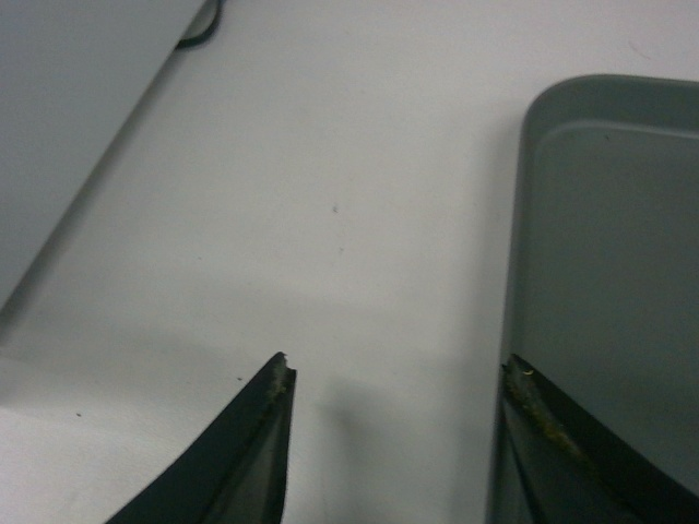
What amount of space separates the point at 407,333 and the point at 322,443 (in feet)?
0.135

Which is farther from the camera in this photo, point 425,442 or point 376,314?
point 376,314

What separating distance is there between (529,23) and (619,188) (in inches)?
4.61

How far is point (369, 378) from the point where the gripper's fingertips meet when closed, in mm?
30

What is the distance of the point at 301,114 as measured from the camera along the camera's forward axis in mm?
190

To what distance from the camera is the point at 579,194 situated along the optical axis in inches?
5.92

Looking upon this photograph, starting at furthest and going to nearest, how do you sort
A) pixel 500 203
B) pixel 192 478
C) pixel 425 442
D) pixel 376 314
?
pixel 500 203
pixel 376 314
pixel 425 442
pixel 192 478

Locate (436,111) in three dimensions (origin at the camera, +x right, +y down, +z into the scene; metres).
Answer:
(0.034, -0.068, 0.188)

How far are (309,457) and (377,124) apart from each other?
5.21 inches

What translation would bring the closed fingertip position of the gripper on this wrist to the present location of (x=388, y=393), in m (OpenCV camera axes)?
(0.000, 0.013, 0.026)

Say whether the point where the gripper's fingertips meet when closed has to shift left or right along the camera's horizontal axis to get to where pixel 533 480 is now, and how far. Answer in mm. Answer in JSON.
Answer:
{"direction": "right", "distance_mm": 26}

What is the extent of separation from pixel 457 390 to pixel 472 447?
0.016 m

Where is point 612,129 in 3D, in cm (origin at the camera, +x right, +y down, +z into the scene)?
(9.8, -5.4, 16.6)

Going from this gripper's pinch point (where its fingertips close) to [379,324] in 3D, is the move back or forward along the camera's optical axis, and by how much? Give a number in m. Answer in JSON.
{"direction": "forward", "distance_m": 0.038}

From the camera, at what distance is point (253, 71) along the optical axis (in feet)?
0.674

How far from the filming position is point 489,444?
0.393 ft

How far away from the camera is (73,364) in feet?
0.441

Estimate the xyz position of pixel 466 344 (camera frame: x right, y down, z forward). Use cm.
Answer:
(3.3, 2.3, 13.3)

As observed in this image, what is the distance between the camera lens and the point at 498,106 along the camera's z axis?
0.616ft

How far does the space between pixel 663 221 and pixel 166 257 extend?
0.171 metres

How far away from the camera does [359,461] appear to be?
0.384 feet

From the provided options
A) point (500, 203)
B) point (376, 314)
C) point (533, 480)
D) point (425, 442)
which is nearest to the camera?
point (533, 480)

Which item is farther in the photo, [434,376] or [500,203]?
[500,203]

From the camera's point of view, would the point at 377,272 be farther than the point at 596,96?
No

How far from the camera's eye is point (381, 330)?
0.137m

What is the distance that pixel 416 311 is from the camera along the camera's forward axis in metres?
0.140

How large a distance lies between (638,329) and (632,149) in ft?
0.242
